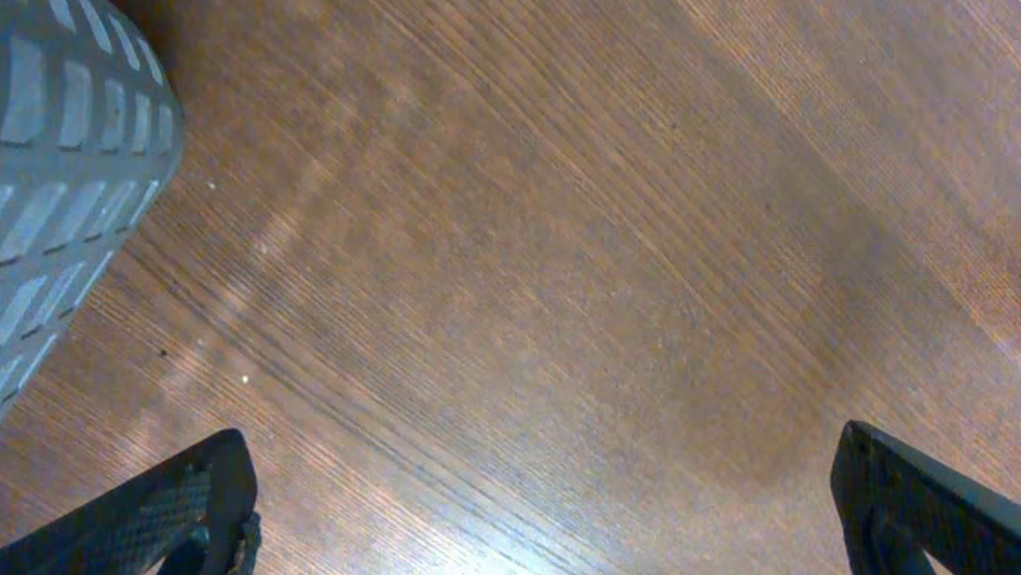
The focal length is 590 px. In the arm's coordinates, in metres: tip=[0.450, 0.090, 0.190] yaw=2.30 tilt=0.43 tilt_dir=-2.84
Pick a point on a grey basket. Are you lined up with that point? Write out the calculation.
Grey basket: at (71, 107)
Going straight down, the gripper lands at: (469, 291)
Offset right in the image ≈ -0.105 m
Offset up in the image ≈ 0.064 m
Image right, in the arm's axes = (cos(yaw), sin(yaw)) = (cos(2.30), sin(2.30)) = (-0.666, 0.746)
Image up, in the arm's axes = (-sin(yaw), cos(yaw)) = (-0.746, -0.666)
Move = offset right × image right + offset up × image up = -0.105 × (-0.666, 0.746) + 0.064 × (-0.746, -0.666) = (0.022, -0.121) m
Target = tip + move = (0.450, 0.090) + (0.022, -0.121) = (0.472, -0.031) m
Distance to move = √(0.022² + (-0.121)²) = 0.123 m
Lined up (within 0.02 m)? 0.123 ≥ 0.02, so no
